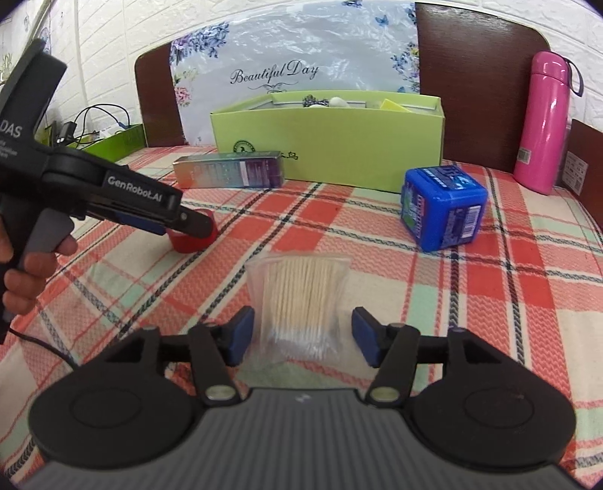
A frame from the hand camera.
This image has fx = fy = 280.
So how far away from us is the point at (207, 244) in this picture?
That's 23.7 cm.
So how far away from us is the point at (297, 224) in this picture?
That's 25.6 cm.
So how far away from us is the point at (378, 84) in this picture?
That's 35.7 cm.
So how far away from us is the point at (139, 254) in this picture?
That's 23.9 cm.
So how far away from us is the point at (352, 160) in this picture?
That's 28.5 cm.
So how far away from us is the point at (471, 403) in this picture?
That's 4.7 cm.
